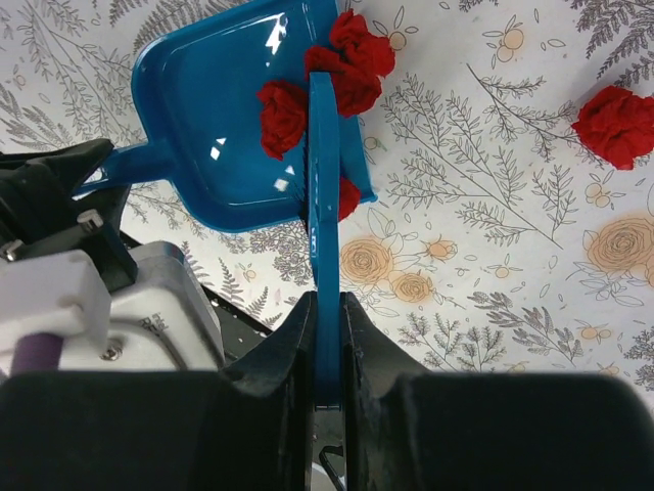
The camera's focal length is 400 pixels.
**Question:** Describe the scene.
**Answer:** A black gripper holds a thin blue tool over a blue dustpan, which is held by another robot gripper on the left. Crumpled red pieces lie in and around the dustpan, with another off to the right. The surface beneath is white with a printed pattern of flowers and leaves.

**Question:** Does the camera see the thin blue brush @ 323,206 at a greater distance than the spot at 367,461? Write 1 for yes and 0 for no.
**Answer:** 1

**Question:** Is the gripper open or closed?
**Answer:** Closed on a blue tool

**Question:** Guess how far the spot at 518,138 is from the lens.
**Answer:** 236 mm.

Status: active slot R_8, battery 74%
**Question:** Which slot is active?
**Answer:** The active slot is R_8.

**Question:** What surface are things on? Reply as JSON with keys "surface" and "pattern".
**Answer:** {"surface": "white tabletop or covering", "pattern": "flowers and leaves"}

